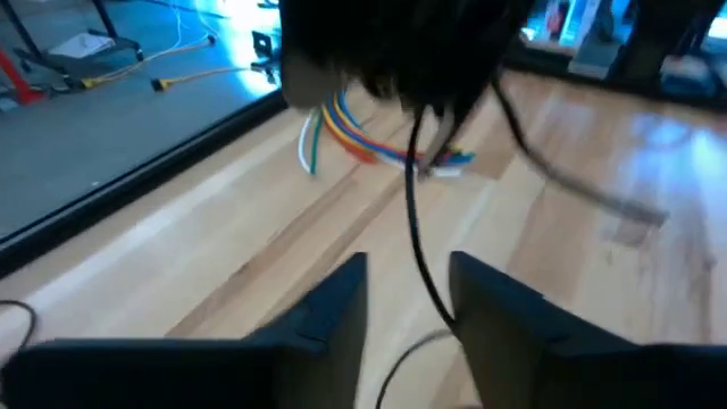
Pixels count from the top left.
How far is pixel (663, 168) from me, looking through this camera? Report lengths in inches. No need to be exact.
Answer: The depth is 15 inches.
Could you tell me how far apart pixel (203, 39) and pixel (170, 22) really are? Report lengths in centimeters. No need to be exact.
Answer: roughly 65 centimeters
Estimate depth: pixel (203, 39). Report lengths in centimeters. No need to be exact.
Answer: That's 325 centimeters.
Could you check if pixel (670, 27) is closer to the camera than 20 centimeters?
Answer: nope
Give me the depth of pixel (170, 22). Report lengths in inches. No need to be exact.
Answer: It's roughly 141 inches from the lens.
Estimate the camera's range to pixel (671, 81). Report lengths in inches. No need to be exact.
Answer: That's 19 inches.
